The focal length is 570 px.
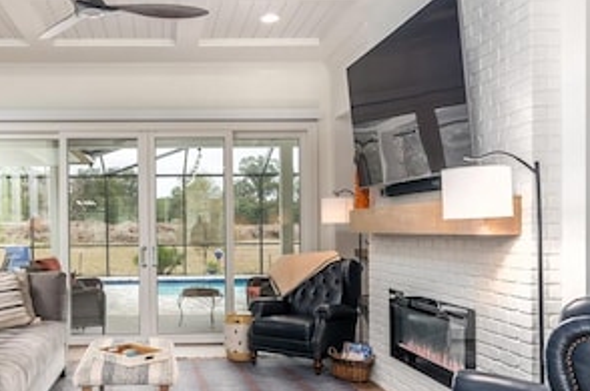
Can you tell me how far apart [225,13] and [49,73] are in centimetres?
209

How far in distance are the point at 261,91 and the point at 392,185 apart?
2.33 meters

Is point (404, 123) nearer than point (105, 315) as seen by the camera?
Yes

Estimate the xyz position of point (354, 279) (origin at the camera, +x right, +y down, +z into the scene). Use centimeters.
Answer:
(46, 73, 511)

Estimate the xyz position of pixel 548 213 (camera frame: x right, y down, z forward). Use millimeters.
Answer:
(1095, 92, 2875)

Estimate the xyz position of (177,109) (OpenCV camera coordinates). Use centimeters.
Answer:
(-122, -88, 578)

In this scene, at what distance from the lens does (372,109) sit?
4.16m

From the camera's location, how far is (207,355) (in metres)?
5.32

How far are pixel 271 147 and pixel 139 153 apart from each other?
1390mm

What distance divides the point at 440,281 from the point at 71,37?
146 inches

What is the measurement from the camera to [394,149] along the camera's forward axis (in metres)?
3.96

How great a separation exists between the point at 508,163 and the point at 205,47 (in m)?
3.24

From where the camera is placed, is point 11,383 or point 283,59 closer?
point 11,383

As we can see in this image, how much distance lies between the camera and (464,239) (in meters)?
3.46

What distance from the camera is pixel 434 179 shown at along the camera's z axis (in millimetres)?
3714

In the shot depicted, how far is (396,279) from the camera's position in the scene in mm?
4352

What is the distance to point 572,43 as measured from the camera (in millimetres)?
2864

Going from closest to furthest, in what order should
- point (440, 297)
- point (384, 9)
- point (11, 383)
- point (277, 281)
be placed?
point (11, 383), point (440, 297), point (384, 9), point (277, 281)

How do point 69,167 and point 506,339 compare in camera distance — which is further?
point 69,167

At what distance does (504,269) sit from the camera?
10.2 ft

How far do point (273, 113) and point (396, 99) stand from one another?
2.32m

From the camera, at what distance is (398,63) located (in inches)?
148

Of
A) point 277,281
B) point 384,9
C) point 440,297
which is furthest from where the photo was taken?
point 277,281
